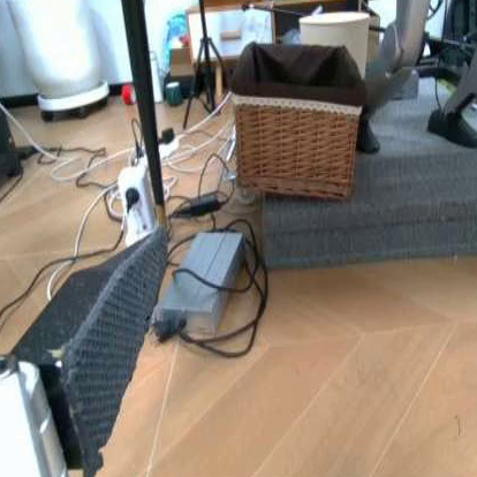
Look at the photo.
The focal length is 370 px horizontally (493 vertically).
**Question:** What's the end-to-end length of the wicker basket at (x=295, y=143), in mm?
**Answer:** 275 mm.

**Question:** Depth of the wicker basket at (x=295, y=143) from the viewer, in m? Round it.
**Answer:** 0.88 m.

